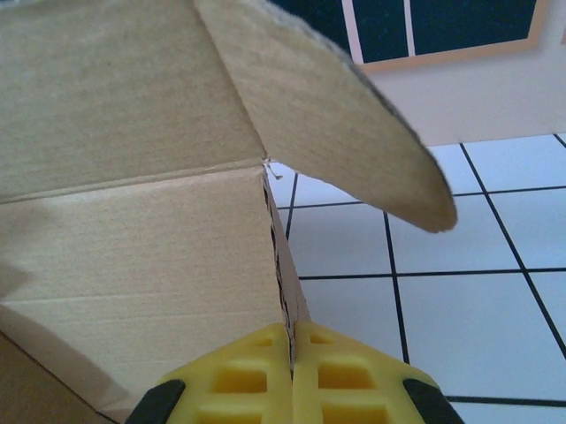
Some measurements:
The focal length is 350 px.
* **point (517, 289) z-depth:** 26.5cm.
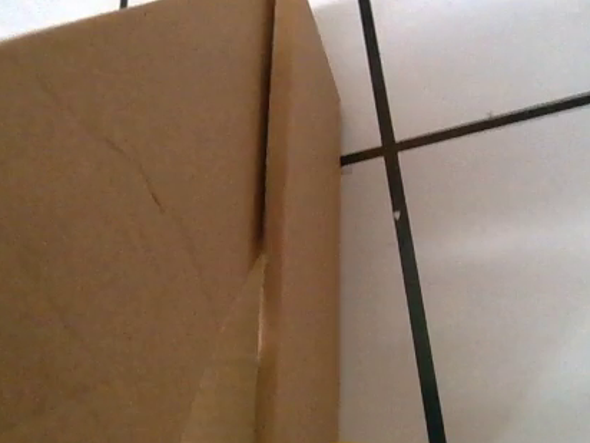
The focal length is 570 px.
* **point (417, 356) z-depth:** 14.2cm.
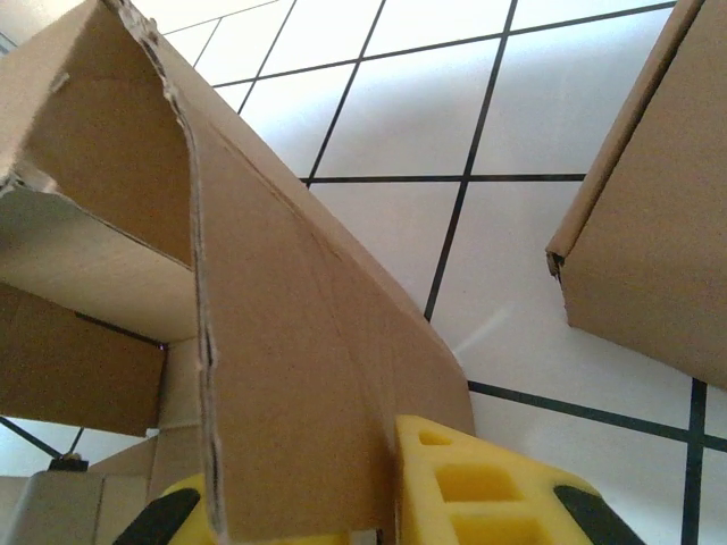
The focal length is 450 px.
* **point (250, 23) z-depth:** 40.8cm.
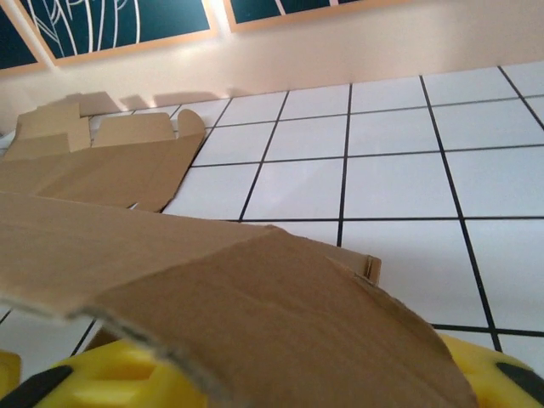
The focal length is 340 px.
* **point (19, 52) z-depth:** 60.3cm.
